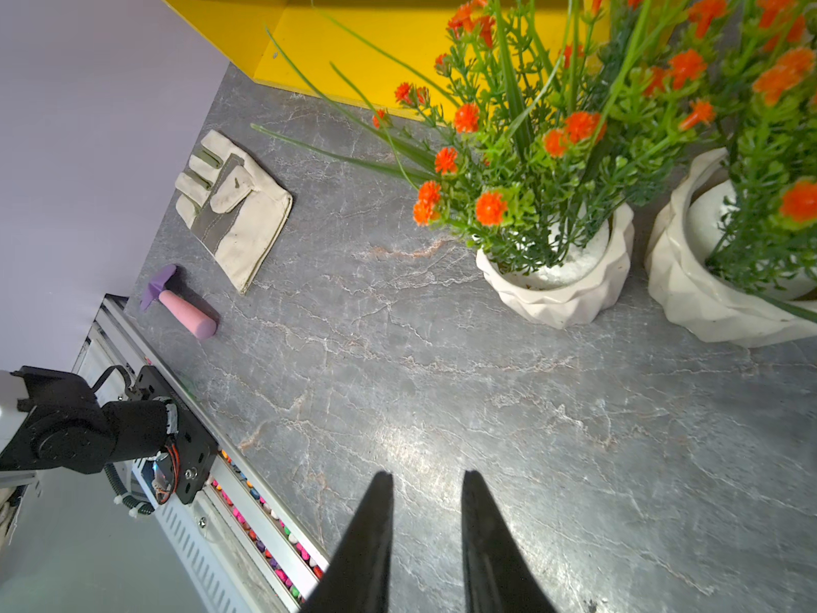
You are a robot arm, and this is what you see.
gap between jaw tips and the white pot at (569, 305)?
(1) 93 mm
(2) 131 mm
2
